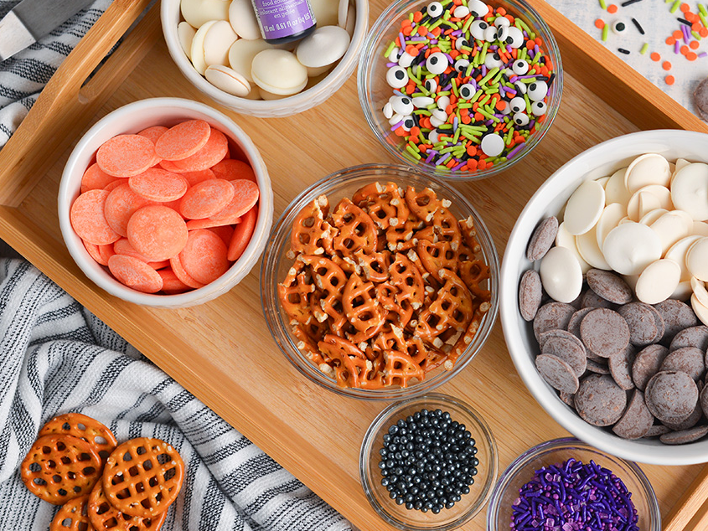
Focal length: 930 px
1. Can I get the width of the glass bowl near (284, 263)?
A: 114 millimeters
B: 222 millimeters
A
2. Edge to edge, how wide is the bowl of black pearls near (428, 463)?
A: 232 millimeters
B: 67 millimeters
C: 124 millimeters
B
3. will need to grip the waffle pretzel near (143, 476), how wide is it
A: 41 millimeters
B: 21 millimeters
A
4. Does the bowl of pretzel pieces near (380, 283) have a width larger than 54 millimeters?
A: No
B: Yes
B
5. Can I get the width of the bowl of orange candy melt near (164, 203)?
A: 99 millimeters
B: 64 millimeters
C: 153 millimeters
A
